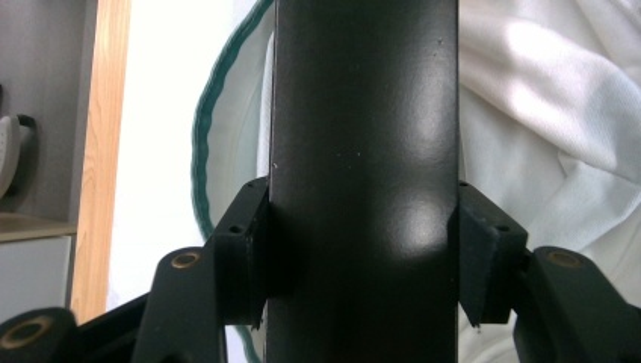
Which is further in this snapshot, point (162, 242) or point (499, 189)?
point (162, 242)

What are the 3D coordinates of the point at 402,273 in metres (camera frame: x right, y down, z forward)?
(0.021, 0.024, 0.085)

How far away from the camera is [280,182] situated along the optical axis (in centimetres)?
8.8

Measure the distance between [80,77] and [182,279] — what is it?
1679 millimetres

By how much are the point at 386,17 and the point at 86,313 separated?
1.604 ft

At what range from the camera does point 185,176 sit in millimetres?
327

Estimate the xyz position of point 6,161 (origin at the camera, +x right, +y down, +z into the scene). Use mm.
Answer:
(-1324, -87, 1375)

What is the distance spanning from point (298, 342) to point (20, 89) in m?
2.056

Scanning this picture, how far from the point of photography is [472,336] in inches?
6.75

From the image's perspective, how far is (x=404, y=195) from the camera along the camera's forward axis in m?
0.086

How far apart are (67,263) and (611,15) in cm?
158.5

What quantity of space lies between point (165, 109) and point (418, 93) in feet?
1.046

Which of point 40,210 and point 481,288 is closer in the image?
point 481,288

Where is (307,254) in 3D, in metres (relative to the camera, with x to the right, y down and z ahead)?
(-0.003, 0.019, 0.086)

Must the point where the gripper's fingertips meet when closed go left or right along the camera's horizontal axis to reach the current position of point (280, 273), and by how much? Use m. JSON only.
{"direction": "left", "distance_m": 0.020}

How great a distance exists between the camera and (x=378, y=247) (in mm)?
85

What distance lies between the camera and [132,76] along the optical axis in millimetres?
363

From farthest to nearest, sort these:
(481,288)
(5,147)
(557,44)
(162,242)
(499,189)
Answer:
(5,147)
(162,242)
(499,189)
(557,44)
(481,288)

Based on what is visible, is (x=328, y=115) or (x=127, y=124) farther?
(x=127, y=124)

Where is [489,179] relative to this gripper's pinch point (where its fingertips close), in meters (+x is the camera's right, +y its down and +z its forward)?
(0.098, -0.009, 0.096)

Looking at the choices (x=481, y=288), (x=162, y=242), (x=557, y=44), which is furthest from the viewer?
(x=162, y=242)

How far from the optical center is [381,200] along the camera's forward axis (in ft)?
0.283

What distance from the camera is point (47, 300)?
1177 millimetres

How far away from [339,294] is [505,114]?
0.585 ft

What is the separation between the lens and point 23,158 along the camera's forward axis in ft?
4.875

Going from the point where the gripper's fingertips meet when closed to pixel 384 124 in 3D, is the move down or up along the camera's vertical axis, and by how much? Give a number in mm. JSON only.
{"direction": "up", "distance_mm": 23}

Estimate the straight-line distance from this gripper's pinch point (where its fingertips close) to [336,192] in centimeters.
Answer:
2.7
